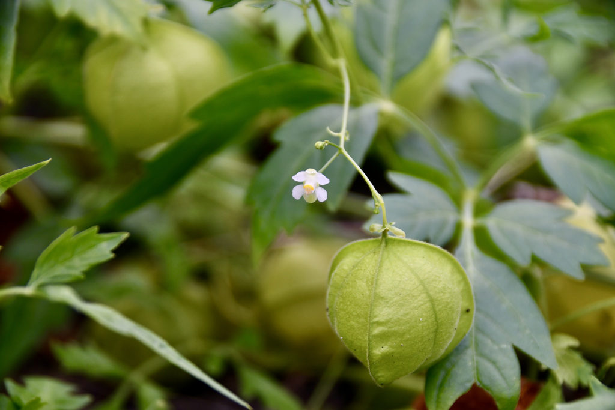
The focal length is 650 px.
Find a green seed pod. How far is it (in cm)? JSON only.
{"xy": [398, 304], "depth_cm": 11.7}
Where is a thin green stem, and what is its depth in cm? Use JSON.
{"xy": [346, 99], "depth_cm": 14.2}
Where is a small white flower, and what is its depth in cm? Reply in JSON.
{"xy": [310, 185], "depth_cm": 11.5}
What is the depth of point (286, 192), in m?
0.156
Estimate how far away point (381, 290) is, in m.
0.117
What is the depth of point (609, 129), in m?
0.157
